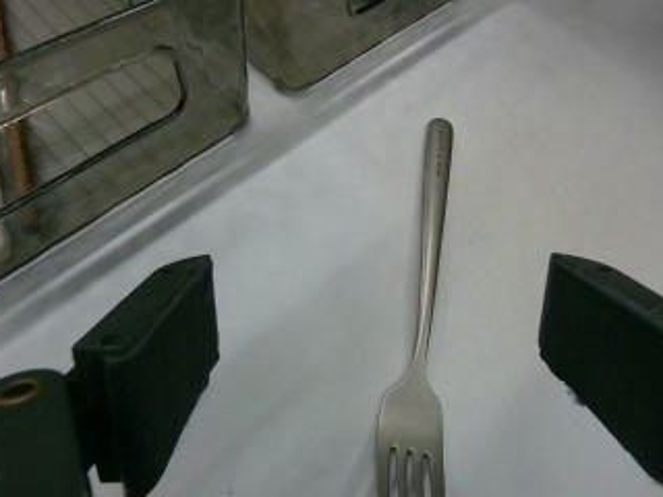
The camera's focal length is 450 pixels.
Question: Depth estimate for the point at (216,425), please. Tell me briefly.
Answer: Depth: 15.5 centimeters.

Question: between the point at (597,392) and the point at (264,363) which is further from camera
Tell me briefly.
Answer: The point at (264,363) is more distant.

Question: Give the depth of the point at (539,396) relative to the camera. Tell me briefly.
Answer: 17.1 centimeters or so.

Question: What depth does the camera see the point at (355,52) at? Tell me briefly.
Answer: The point at (355,52) sits about 23.6 centimeters away.

Question: Which is nearer to us in this shot, the point at (59,218) or the point at (521,61)? Tell me briefly.
Answer: The point at (59,218), by the look of it.

Question: Distance from the point at (355,52) to the point at (597,392)? Tell me briefly.
Answer: It's about 20.5 centimeters.

